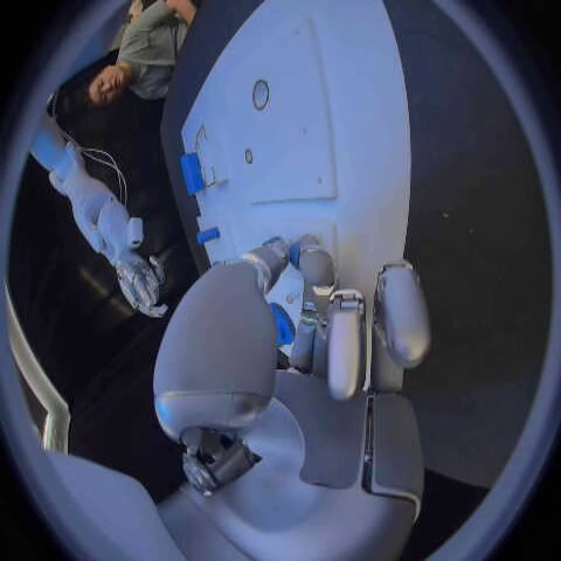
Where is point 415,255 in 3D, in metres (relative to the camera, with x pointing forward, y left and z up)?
(0.083, -0.087, 0.015)

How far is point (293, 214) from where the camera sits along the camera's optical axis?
135mm

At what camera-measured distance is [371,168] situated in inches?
3.20

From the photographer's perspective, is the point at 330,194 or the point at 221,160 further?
the point at 221,160

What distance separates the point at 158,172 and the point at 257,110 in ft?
1.763

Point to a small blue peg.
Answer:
[281, 324]

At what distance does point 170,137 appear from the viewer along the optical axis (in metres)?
0.285

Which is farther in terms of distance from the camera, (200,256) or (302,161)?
(200,256)

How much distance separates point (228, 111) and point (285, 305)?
194mm

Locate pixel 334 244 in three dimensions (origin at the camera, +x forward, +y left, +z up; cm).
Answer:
(12.0, -4.1, 2.4)

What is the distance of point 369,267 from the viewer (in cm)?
10.8

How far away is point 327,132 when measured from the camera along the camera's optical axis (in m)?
0.087

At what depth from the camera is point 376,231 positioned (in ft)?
0.311

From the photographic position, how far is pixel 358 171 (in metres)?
0.087

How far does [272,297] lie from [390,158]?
6.82 inches

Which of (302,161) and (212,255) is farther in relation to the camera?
(212,255)

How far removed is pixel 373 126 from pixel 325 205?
0.186ft

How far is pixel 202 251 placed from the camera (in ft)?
1.180
